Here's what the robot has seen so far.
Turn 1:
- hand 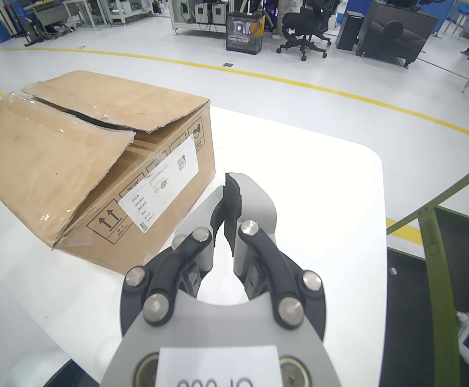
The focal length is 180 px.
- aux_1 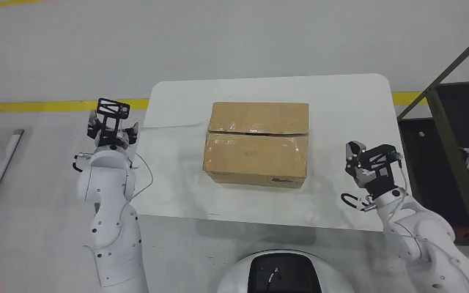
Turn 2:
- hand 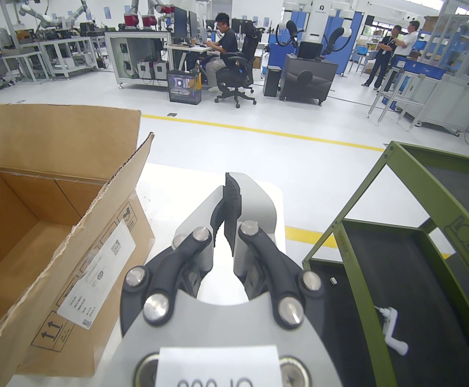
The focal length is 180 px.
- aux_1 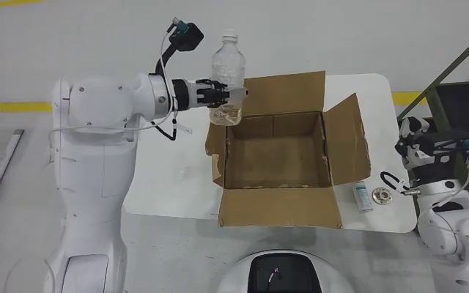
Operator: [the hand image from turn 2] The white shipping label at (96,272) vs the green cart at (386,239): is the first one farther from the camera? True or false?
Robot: False.
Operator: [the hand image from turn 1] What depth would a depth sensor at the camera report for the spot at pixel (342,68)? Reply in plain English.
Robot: That's 214.7 cm.
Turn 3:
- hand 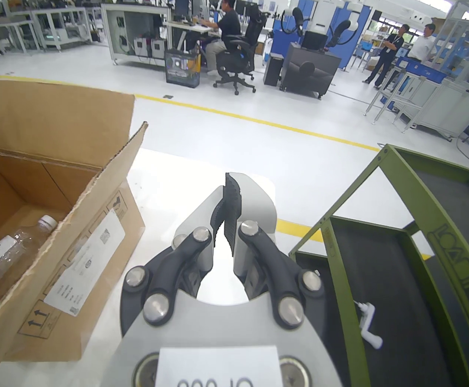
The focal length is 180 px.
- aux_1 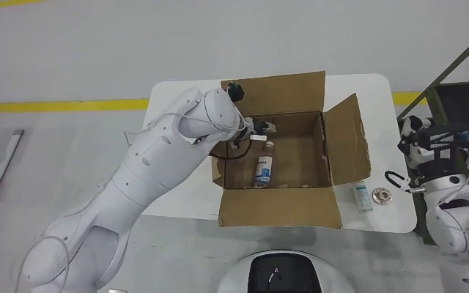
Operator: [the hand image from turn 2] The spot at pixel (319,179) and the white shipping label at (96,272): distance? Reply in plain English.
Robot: roughly 168.1 cm
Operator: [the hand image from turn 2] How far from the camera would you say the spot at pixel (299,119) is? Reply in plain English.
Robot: Estimated at 256.1 cm.
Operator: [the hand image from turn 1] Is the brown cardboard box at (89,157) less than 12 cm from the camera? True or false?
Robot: False.
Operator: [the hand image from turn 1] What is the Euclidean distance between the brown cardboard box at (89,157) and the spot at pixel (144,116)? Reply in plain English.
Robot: Roughly 7.5 cm.
